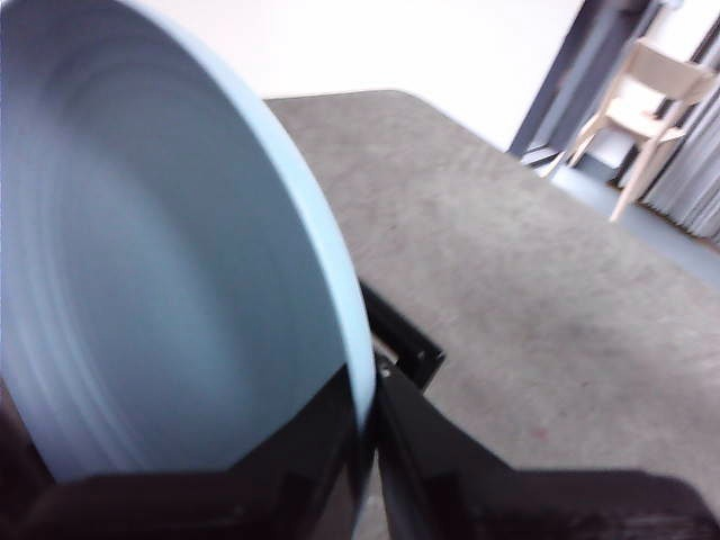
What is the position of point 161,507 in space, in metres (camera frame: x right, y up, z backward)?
(-0.021, -0.025, -0.053)

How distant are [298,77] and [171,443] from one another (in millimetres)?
643

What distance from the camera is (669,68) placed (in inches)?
92.87

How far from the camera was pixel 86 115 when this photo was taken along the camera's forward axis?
0.161 metres

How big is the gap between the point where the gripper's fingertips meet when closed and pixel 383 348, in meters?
0.235

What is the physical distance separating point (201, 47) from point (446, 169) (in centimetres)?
63.3

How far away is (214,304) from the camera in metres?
0.164

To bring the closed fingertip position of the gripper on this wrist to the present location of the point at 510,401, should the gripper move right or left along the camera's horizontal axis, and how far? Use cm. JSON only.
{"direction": "right", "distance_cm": 11.6}

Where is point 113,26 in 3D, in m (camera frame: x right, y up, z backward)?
(-0.067, 0.064, -0.135)

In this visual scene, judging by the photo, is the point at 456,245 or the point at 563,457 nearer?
the point at 563,457

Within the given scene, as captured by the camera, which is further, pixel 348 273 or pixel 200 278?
pixel 200 278

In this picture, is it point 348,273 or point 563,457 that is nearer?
point 348,273

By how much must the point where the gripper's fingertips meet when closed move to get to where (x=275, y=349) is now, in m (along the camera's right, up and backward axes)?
(-0.028, 0.003, -0.021)

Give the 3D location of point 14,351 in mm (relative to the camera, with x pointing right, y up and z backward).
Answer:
(-144, -33, -209)

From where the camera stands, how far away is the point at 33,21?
149 mm

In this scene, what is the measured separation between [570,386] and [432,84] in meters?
0.722

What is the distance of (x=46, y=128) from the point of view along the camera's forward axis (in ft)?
0.561

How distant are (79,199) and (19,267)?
0.154ft

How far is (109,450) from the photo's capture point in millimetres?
207

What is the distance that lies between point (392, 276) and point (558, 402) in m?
0.185

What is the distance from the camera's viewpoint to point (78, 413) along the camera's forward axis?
0.689 feet

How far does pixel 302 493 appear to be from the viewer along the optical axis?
0.067 m

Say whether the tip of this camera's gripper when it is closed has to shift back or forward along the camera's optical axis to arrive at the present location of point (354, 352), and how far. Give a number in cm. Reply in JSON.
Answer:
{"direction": "back", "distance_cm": 2.7}

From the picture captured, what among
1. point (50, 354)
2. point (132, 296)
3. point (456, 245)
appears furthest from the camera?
point (456, 245)

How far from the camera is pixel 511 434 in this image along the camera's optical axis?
39.4 centimetres

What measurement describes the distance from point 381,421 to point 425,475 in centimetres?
3.0

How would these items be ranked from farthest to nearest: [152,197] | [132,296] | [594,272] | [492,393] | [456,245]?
[594,272], [456,245], [492,393], [132,296], [152,197]
